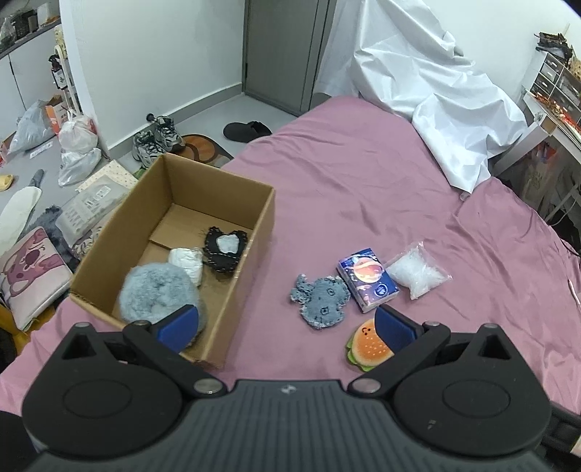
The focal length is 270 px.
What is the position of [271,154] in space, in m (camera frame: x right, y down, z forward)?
(-0.029, -0.154, 0.458)

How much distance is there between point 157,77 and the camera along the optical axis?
1006 millimetres

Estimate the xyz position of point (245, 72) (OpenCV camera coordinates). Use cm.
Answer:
(-26.0, -104.5, 141.2)

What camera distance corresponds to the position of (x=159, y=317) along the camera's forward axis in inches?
9.12

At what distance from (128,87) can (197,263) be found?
1.127m

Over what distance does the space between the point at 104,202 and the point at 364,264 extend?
37.57 inches

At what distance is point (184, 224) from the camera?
0.353 meters

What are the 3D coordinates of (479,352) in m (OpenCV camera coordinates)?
(0.063, 0.036, 0.067)

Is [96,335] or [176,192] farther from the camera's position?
[176,192]

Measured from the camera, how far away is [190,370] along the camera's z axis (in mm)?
65

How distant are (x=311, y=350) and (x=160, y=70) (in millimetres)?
1332

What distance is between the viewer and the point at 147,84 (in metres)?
0.985

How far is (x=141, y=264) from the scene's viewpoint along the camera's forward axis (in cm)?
31.5

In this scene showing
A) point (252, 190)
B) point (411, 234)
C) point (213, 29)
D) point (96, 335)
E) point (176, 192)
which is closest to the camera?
point (96, 335)

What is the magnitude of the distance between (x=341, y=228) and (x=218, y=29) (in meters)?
1.360

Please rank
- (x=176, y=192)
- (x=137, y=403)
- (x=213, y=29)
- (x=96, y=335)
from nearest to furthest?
(x=137, y=403), (x=96, y=335), (x=176, y=192), (x=213, y=29)

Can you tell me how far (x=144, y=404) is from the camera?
0.048 m

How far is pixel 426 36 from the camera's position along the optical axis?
0.556 m

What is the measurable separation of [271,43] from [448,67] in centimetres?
95.9

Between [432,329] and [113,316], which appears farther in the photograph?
[113,316]

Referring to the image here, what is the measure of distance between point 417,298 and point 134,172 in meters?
1.174

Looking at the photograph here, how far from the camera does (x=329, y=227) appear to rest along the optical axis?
1.248 feet

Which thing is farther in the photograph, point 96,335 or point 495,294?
point 495,294
